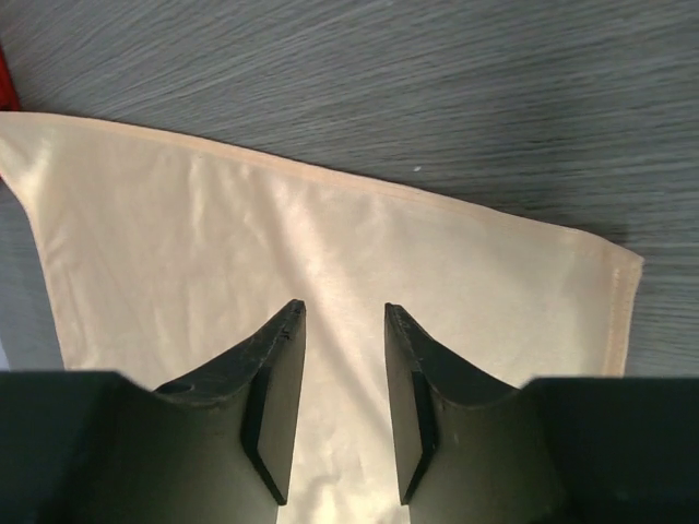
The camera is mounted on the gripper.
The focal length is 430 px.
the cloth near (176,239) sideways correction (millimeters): 117 left
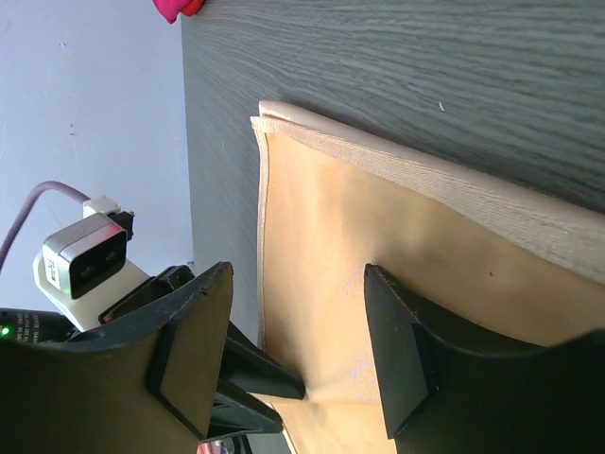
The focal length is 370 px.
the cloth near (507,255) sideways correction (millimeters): 56 right
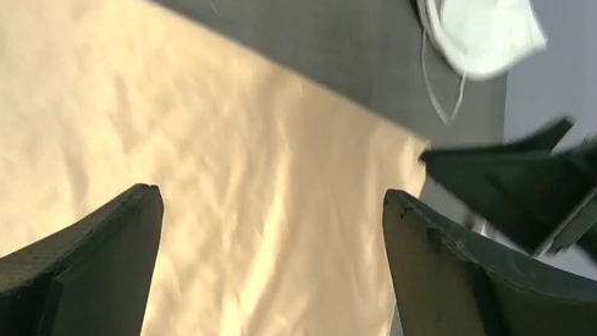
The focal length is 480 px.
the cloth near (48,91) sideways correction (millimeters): 117 left
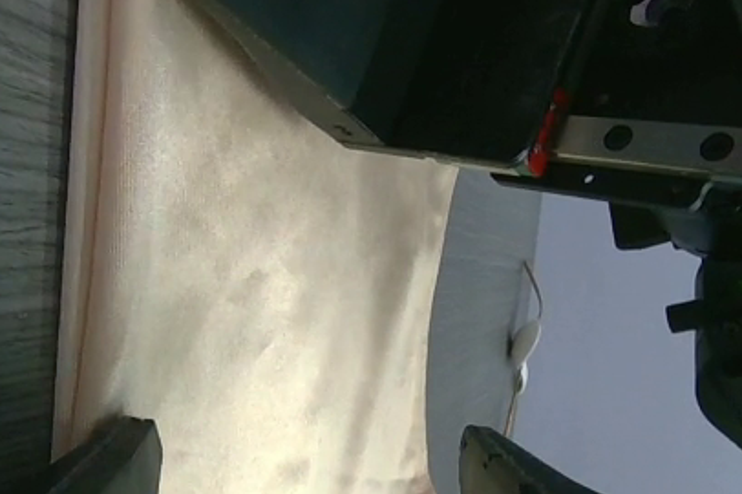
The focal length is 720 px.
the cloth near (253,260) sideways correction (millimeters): 15 left
